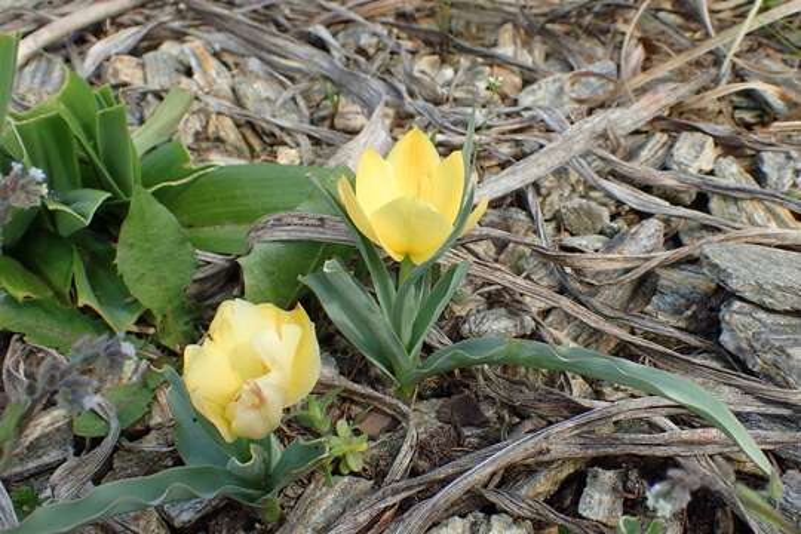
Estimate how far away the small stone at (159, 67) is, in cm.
69.5
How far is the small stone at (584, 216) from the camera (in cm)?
58.7
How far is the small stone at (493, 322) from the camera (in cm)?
52.7
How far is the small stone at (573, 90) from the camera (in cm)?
68.4
